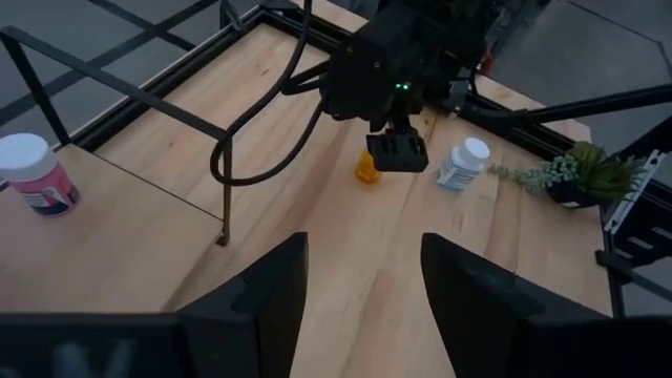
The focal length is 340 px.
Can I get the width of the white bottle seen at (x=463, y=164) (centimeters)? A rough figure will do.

Width-wise, the white bottle seen at (x=463, y=164) comes in at 5 cm.

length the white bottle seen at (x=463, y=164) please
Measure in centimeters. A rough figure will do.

In the real world, the longest dimension of the white bottle seen at (x=463, y=164) is about 9 cm.

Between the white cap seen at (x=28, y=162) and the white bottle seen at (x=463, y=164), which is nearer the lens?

Of the white bottle seen at (x=463, y=164) and the white cap seen at (x=28, y=162), the camera is closer to the white cap.

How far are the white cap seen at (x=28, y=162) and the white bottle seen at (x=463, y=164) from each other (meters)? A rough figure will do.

A straight line from the white cap seen at (x=28, y=162) to the white bottle seen at (x=463, y=164) would be 0.48 m long.

